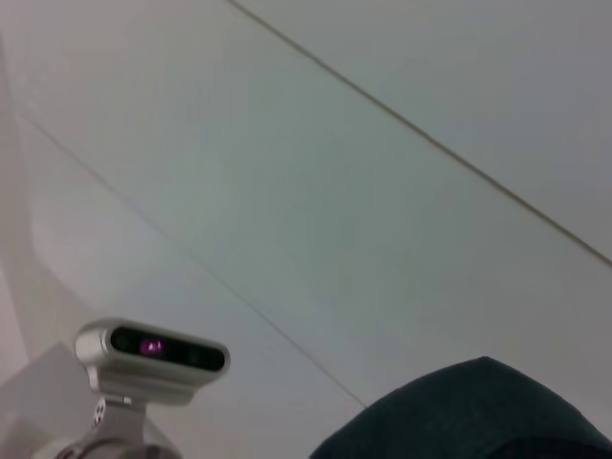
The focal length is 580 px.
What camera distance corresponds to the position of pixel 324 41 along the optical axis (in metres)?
0.478

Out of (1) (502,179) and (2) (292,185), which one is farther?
(2) (292,185)

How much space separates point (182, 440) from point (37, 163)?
0.642 m

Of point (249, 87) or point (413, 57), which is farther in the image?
point (249, 87)

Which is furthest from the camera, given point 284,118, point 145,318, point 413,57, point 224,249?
point 145,318

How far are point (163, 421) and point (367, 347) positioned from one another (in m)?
0.740

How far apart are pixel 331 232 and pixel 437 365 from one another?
175mm

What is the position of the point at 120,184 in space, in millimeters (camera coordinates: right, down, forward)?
(-265, -65, 800)

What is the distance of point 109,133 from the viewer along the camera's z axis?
74.2cm

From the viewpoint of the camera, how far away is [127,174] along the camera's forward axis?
774mm

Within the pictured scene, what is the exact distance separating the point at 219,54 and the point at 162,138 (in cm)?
16.6

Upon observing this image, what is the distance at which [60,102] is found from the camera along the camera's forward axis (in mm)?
774

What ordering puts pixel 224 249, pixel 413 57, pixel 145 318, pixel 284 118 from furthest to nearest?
pixel 145 318, pixel 224 249, pixel 284 118, pixel 413 57

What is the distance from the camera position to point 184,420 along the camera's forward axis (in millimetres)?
1149

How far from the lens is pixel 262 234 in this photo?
0.675 metres

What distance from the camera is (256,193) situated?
0.640 m

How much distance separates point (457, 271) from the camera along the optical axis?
517 mm

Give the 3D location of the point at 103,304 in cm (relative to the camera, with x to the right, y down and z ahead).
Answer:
(-39.3, 13.8, 109.7)

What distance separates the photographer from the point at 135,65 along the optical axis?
0.638 metres

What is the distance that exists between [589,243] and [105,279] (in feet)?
2.715

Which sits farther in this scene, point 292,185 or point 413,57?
point 292,185

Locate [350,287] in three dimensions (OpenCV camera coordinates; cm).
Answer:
(4.1, 6.0, 62.2)

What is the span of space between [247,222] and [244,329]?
7.98 inches
